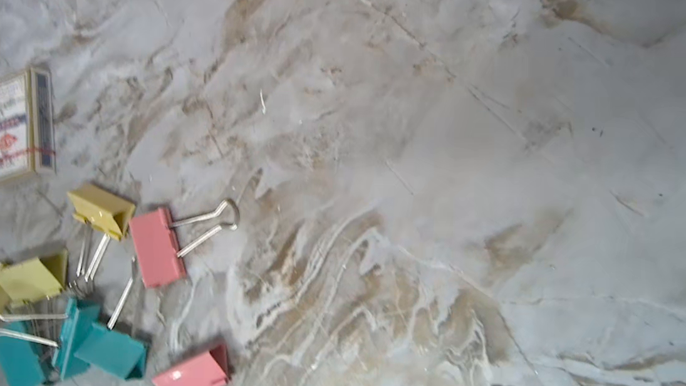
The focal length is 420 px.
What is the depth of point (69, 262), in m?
0.346
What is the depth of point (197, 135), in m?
0.326
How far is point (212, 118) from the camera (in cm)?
32.5
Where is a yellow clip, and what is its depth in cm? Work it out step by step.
Pixel: (100, 207)
Edges: (67, 193), (127, 223)
Span in pixels = √((127 - 67)² + (223 - 193)²) = 67 px
Actual span ≈ 5.3 cm
Distance = focal length × actual span / span in pixels = 420 × 5.3 / 67 = 33.2 cm
